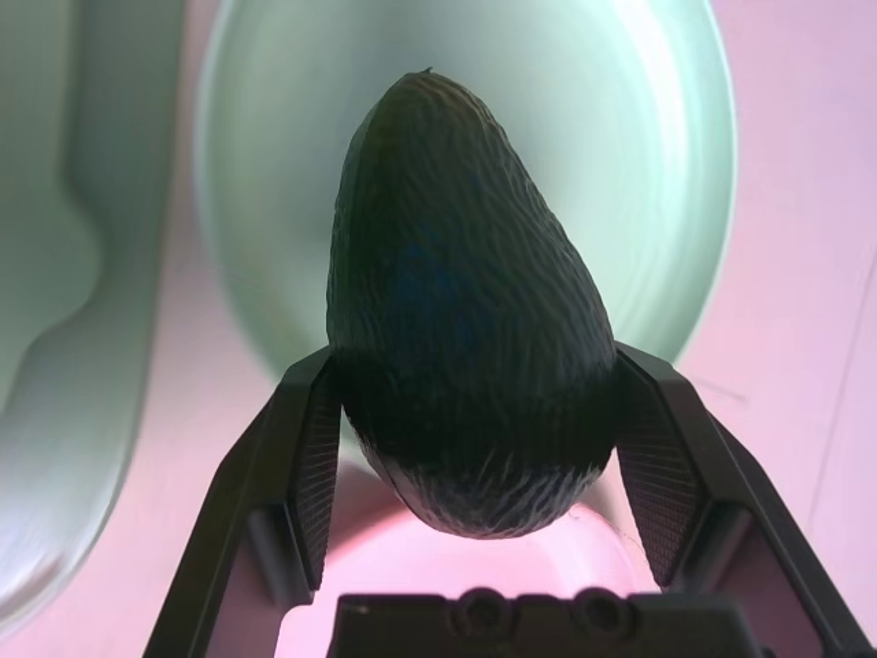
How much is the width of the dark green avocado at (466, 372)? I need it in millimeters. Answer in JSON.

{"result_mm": 50}

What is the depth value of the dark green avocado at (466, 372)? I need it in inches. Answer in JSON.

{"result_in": 3.4}

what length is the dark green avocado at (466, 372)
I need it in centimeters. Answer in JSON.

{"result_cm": 7.7}

